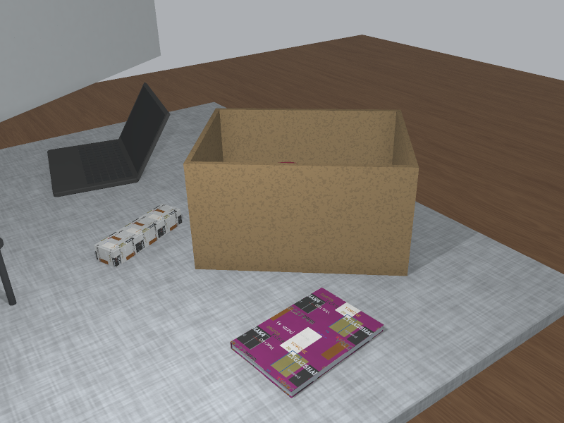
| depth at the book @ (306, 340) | 2.9 feet |
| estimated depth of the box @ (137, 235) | 3.6 feet |
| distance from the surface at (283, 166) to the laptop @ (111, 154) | 2.5 feet |
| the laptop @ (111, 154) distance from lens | 5.1 feet |
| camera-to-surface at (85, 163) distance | 4.9 feet |
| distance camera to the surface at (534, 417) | 5.8 feet |
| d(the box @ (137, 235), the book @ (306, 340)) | 1.4 feet |
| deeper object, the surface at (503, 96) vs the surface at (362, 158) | The surface at (503, 96) |
